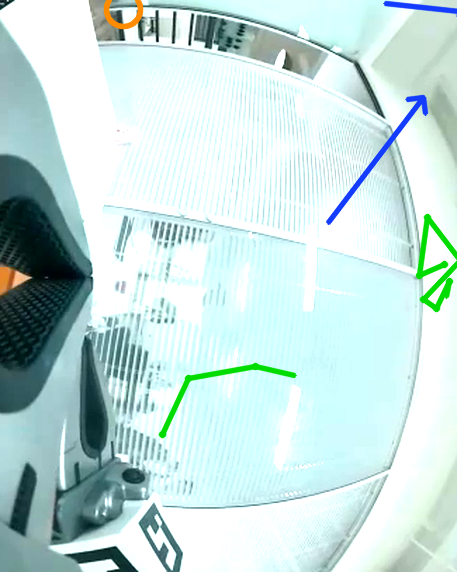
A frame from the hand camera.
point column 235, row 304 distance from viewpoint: 720mm
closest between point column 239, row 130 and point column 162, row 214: Point column 162, row 214
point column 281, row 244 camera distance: 787mm
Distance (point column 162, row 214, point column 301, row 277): 557mm
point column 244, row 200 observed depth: 764mm
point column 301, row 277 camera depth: 799mm
